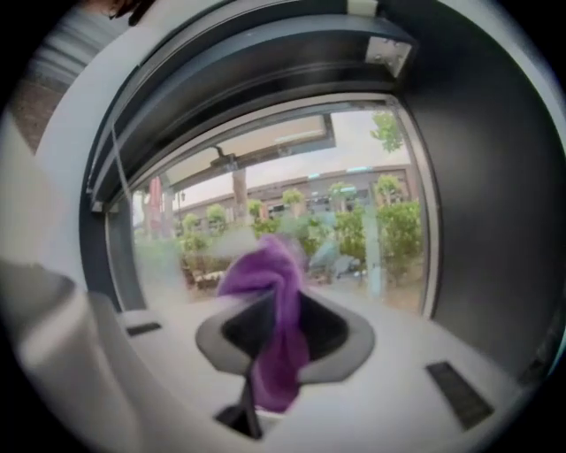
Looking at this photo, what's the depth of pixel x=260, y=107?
4.7 inches
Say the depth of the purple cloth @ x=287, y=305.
3.8 inches
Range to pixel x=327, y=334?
2.5 inches
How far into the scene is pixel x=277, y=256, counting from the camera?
4.2 inches
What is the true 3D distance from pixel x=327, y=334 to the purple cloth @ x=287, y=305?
1.6 inches
